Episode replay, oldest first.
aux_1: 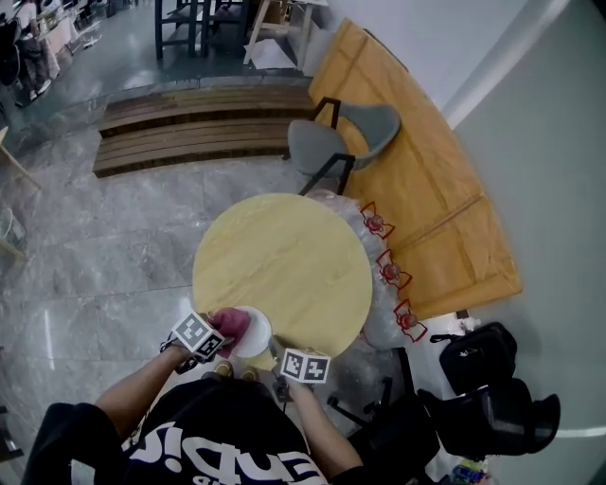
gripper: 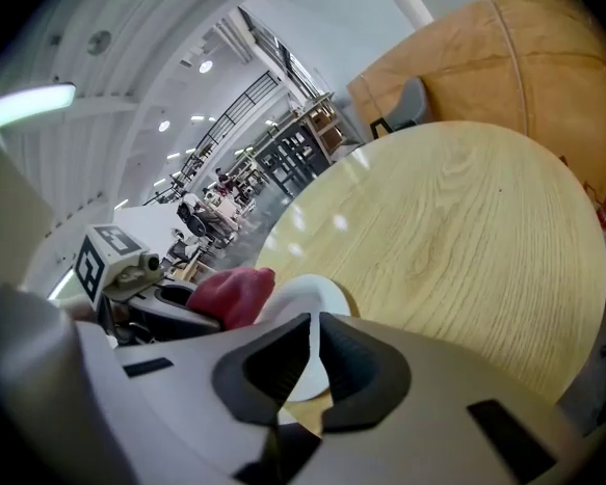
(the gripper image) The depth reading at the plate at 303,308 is 20.7 cm.
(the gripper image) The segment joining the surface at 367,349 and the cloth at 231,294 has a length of 14.1 cm.
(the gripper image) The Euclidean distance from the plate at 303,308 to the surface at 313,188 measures 36.7 cm.
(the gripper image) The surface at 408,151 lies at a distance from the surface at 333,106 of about 193.5 cm.
